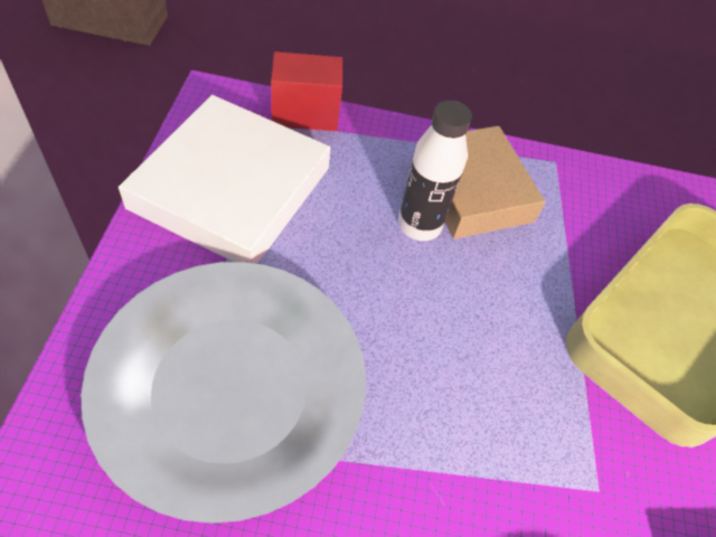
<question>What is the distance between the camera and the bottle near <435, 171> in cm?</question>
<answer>51.8 centimeters</answer>
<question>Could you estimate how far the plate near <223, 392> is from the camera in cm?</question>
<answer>48.6 centimeters</answer>
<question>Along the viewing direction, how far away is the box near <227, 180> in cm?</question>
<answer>57.1 centimeters</answer>
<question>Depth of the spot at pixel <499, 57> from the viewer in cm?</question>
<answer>216.8 centimeters</answer>
